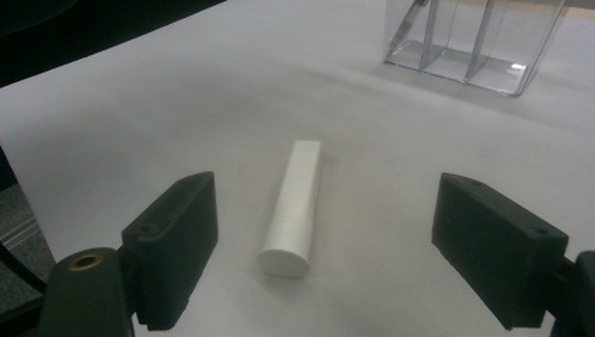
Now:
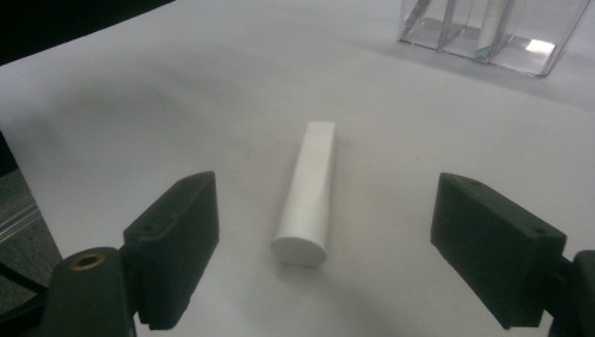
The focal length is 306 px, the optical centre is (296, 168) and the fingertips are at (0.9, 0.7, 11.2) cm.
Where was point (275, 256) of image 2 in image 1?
[262, 267]
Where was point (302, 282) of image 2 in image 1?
[287, 293]
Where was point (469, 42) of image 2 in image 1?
[449, 63]
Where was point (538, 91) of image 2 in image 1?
[512, 110]
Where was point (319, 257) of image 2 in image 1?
[303, 269]
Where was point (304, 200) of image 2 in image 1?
[289, 215]
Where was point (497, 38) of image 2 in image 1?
[473, 59]
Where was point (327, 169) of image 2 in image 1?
[311, 185]
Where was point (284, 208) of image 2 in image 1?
[270, 223]
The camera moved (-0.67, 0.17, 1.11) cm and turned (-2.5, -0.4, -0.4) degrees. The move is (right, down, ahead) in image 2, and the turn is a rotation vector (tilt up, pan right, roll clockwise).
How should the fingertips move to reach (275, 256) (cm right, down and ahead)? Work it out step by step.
Match in image 1: (262, 267)
Lens distortion: small
Without the rotation = (262, 267) rotated by (2.5, 0.4, 0.4) degrees = (264, 252)
Parallax in x = 264 - 275 = -11 px
Pixels from centre = 264 - 296 = -32 px
Depth = (focal length × move right - pixels from centre × move ahead) / parallax = (306 × (-0.67) - (-32) × 1.11) / (-11) = (-205.02 - (-35.52)) / (-11) = -169.5 / (-11) = 15.4 cm
Right of the camera = (x - centre x) × depth / focal length = (275 - 296) × 15.4 / 306 = -1.1 cm
Down from the camera = (y - centre y) × depth / focal length = (256 - 168) × 15.4 / 306 = 4.4 cm
Offset = (right, down, depth) - fingertips = (-1.1, 4.4, 15.4) - (0.9, 0.7, 11.2) = (-2.0, 3.7, 4.2) cm
Between the fingers? no
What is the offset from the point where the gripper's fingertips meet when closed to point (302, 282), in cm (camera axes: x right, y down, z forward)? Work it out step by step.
Match in image 1: (287, 293)
Lens distortion: small
Without the rotation = (287, 293) rotated by (2.5, 0.4, 0.4) degrees = (288, 278)
Parallax in x = 288 - 302 = -14 px
Pixels from centre = 288 - 296 = -8 px
Depth = (focal length × move right - pixels from centre × move ahead) / parallax = (306 × (-0.67) - (-8) × 1.11) / (-14) = (-205.02 - (-8.88)) / (-14) = -196.14 / (-14) = 14.0 cm
Right of the camera = (x - centre x) × depth / focal length = (302 - 296) × 14.0 / 306 = 0.3 cm
Down from the camera = (y - centre y) × depth / focal length = (282 - 168) × 14.0 / 306 = 5.2 cm
Offset = (right, down, depth) - fingertips = (0.3, 5.2, 14.0) - (0.9, 0.7, 11.2) = (-0.6, 4.5, 2.8) cm
Between the fingers? no
